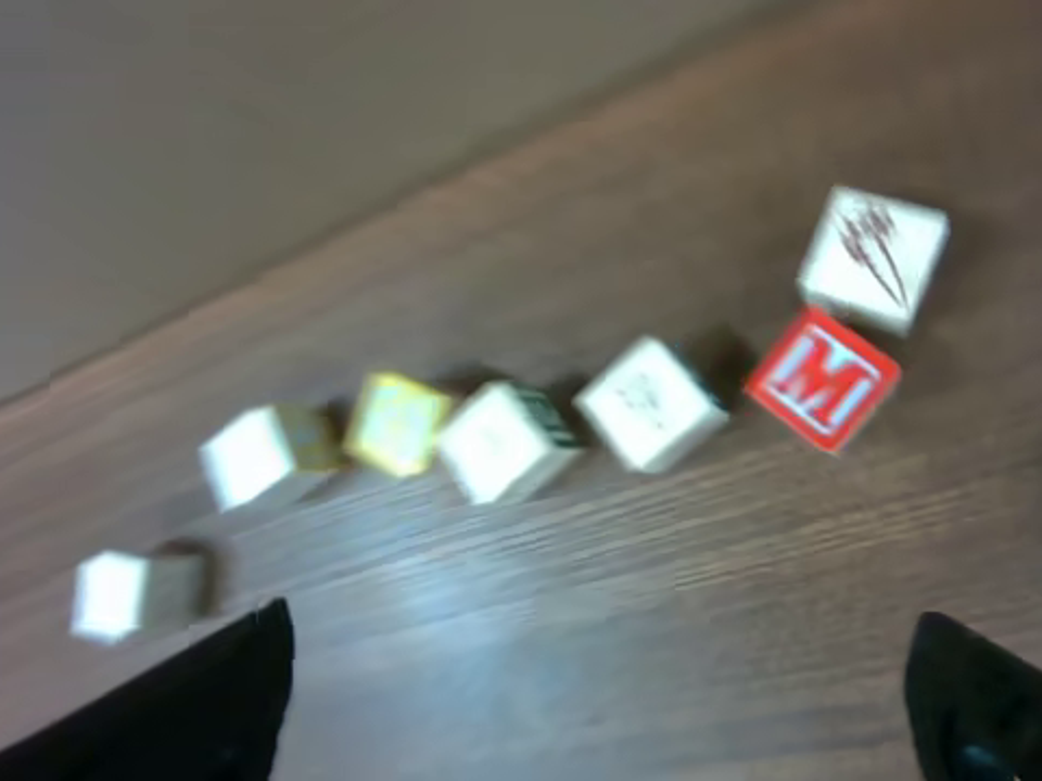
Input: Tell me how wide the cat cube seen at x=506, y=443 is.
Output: 39mm
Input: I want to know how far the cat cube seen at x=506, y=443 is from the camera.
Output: 221mm
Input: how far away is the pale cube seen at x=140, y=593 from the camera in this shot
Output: 275mm
